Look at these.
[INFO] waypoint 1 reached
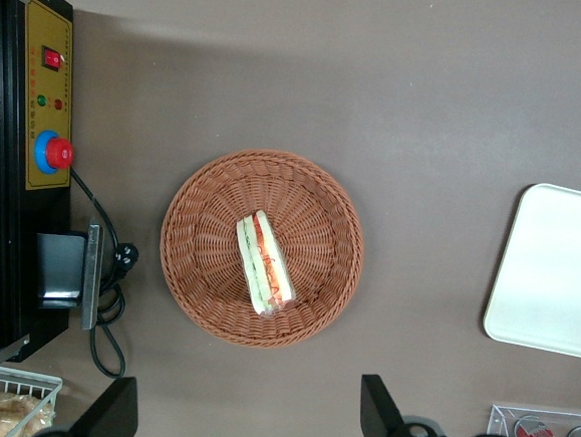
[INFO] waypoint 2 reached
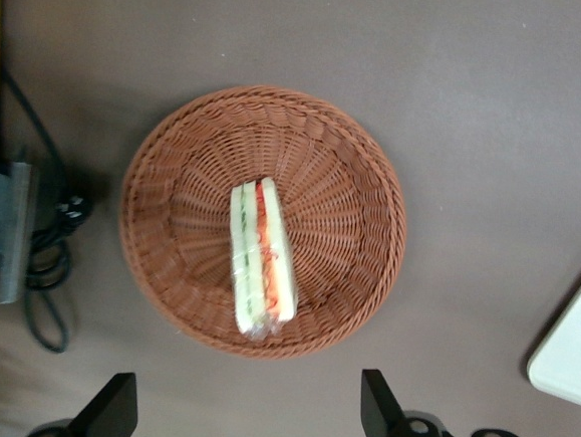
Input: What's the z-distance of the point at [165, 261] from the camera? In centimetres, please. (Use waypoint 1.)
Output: Approx. 56.1 centimetres
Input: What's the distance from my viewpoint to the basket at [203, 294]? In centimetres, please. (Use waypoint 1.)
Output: Approx. 59.3 centimetres
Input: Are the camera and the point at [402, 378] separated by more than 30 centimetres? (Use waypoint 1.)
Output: Yes
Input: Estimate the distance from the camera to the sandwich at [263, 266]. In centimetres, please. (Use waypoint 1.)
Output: Approx. 51.8 centimetres
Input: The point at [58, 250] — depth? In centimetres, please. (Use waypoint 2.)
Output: Approx. 46.5 centimetres
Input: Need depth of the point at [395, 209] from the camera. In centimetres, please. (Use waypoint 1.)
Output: Approx. 60.1 centimetres
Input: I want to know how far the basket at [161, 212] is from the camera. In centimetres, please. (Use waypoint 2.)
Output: Approx. 42.8 centimetres
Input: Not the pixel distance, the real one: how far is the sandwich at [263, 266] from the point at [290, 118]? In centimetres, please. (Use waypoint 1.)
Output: Approx. 22.7 centimetres
